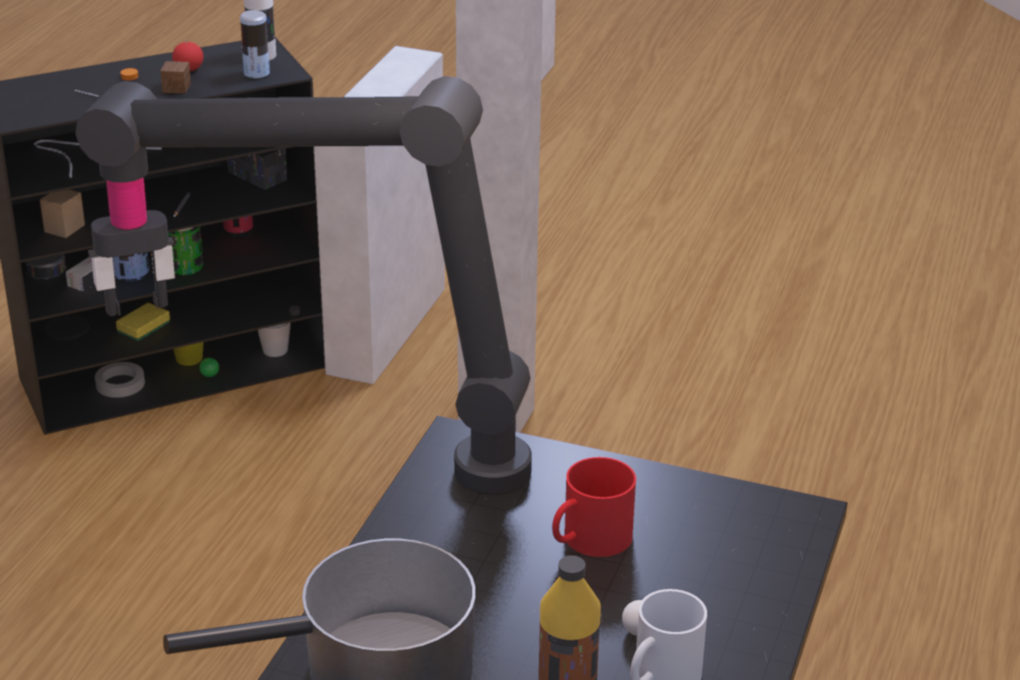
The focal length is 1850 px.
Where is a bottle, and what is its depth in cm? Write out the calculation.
Position in the image: (569, 626)
Endpoints: (539, 617), (599, 619)
Apparent span = √((599 - 539)² + (619 - 617)²) = 60 px
Real span ≈ 6.7 cm
Depth = focal length × real span / apparent span = 1850 × 6.7 / 60 = 206.6 cm
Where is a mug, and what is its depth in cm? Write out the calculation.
Position in the image: (669, 637)
Endpoints: (637, 633), (704, 639)
Apparent span = √((704 - 637)² + (639 - 633)²) = 67 px
Real span ≈ 7.7 cm
Depth = focal length × real span / apparent span = 1850 × 7.7 / 67 = 212.6 cm
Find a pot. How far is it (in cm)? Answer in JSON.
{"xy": [372, 615], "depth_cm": 227.4}
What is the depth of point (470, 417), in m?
2.44
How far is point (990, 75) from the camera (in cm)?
565.8
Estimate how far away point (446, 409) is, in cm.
409.7
